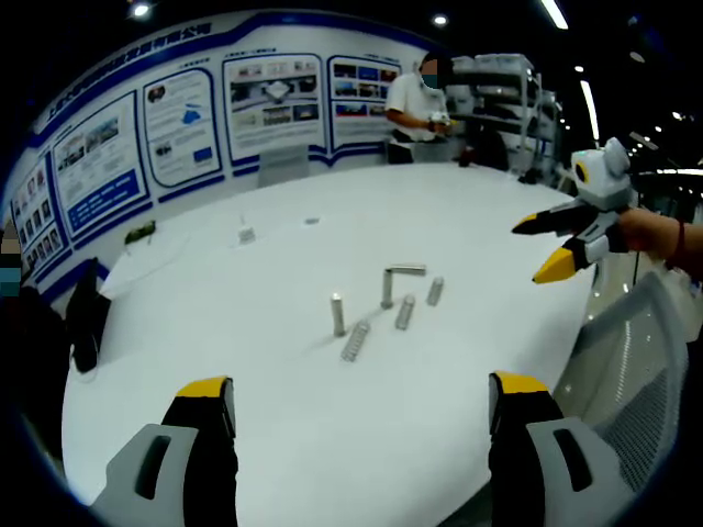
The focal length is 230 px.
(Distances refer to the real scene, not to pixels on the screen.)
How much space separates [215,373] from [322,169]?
236.5 centimetres

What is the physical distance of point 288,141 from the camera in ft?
6.31

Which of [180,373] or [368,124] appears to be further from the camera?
[368,124]

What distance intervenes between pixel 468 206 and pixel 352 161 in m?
2.04

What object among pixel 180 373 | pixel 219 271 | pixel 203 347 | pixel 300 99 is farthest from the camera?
pixel 300 99

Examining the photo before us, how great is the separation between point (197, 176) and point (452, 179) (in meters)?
2.03

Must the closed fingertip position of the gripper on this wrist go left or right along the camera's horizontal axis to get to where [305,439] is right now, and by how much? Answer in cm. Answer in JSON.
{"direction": "left", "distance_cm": 5.1}

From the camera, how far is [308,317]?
30.6 centimetres

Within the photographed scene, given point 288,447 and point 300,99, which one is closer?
point 288,447

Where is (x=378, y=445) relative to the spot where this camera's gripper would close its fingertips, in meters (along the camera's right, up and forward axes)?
(0.015, -0.099, 0.049)

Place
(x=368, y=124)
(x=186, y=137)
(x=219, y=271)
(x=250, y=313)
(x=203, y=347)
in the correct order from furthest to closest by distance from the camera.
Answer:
(x=368, y=124), (x=186, y=137), (x=219, y=271), (x=250, y=313), (x=203, y=347)

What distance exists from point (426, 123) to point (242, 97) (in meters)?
1.59

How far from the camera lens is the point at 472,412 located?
17.9cm

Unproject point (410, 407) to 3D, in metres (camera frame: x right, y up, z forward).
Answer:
(0.052, -0.135, 0.195)

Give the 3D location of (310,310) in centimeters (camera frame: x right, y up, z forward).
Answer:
(-6.6, -5.7, 31.8)

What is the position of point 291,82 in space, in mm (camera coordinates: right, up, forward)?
(-615, 1748, 1603)

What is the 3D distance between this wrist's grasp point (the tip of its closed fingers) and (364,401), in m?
0.12

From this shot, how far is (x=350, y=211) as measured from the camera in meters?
0.64

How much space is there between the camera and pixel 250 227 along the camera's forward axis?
1.598 feet

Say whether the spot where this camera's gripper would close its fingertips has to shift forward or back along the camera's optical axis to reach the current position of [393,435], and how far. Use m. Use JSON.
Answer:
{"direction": "forward", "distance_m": 0.056}

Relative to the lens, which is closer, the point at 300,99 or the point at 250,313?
the point at 250,313

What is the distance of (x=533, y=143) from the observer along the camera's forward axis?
233.3cm

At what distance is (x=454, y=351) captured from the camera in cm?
24.6

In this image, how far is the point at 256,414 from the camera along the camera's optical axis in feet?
0.62

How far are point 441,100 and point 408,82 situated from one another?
0.942 ft

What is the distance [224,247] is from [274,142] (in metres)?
1.84

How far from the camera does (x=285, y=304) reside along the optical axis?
0.33 m
